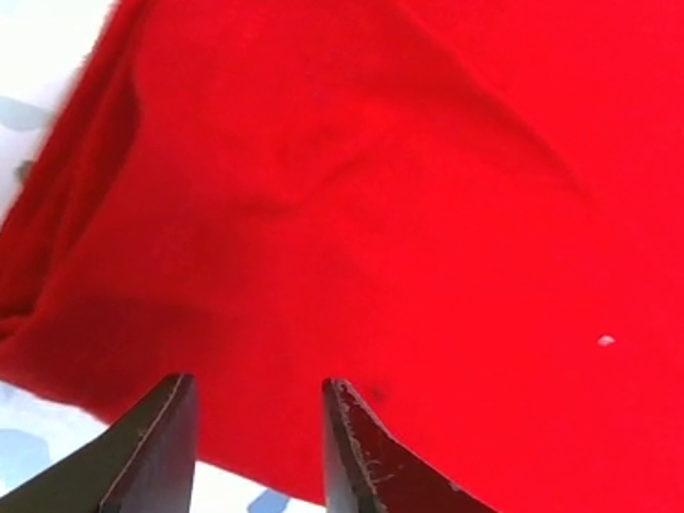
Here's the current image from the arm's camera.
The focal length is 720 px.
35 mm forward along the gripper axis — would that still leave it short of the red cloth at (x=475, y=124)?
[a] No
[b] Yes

b

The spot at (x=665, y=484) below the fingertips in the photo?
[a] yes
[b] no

a

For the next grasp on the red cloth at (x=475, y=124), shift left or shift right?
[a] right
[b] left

a

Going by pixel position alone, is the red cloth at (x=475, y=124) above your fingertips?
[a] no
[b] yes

b

